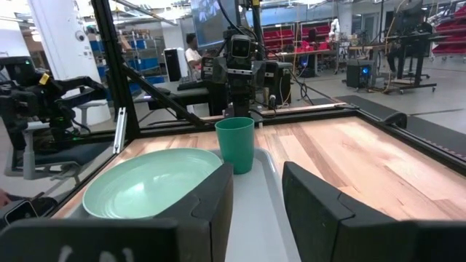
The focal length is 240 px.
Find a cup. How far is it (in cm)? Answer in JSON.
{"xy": [234, 133], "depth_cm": 43.8}
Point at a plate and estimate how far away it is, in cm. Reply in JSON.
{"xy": [143, 185], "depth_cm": 47.6}
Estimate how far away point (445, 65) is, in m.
4.377
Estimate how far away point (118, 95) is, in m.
0.728
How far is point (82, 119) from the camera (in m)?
1.705
